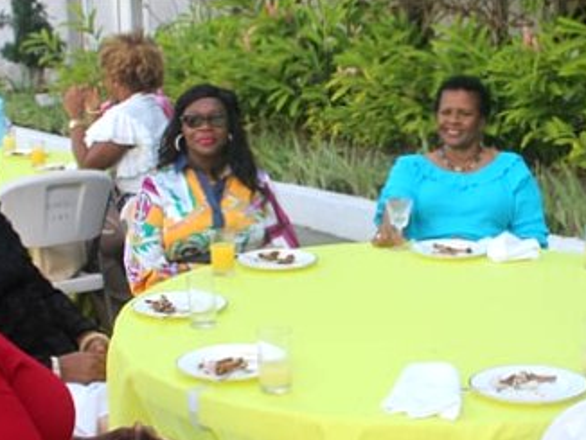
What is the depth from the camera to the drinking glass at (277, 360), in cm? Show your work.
Edge pixels: (273, 326), (276, 394)
Physical size across the line of sight ≈ 14.7 cm
Size in pixels = √((276 − 273)² + (394 − 326)²) = 68 px
Focal length ≈ 1180 px
Depth = focal length × physical size / size in pixels = 1180 × 14.7 / 68 = 255.1 cm
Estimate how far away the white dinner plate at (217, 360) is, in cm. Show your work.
Edge pixels: (176, 364), (258, 361)
Physical size across the line of sight ≈ 18.8 cm
Size in pixels = √((258 − 176)² + (364 − 361)²) = 82 px
Depth = focal length × physical size / size in pixels = 1180 × 18.8 / 82 = 270.5 cm
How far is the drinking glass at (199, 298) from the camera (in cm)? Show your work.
Edge pixels: (198, 266), (205, 329)
Physical size across the line of sight ≈ 16.7 cm
Size in pixels = √((205 − 198)² + (329 − 266)²) = 63 px
Depth = focal length × physical size / size in pixels = 1180 × 16.7 / 63 = 312.8 cm
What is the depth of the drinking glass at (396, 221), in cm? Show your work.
Edge pixels: (401, 197), (397, 240)
Physical size across the line of sight ≈ 15.2 cm
Size in pixels = √((401 − 397)² + (240 − 197)²) = 43 px
Depth = focal length × physical size / size in pixels = 1180 × 15.2 / 43 = 417.1 cm
